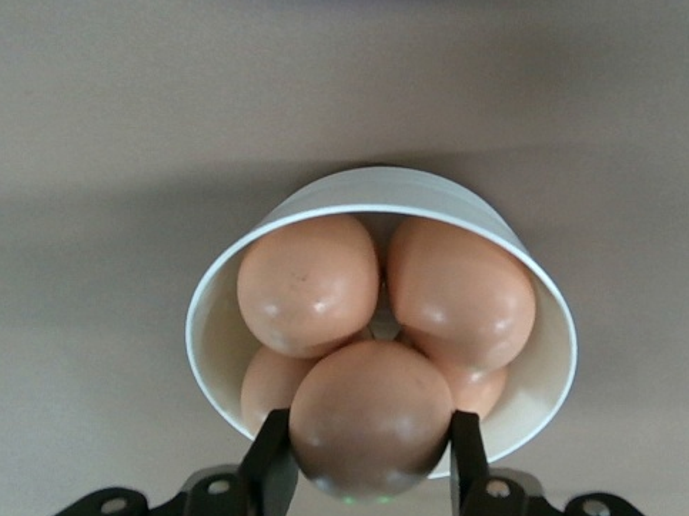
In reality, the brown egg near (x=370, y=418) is 4.2 cm wide.
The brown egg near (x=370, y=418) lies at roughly 13.7 cm from the camera.
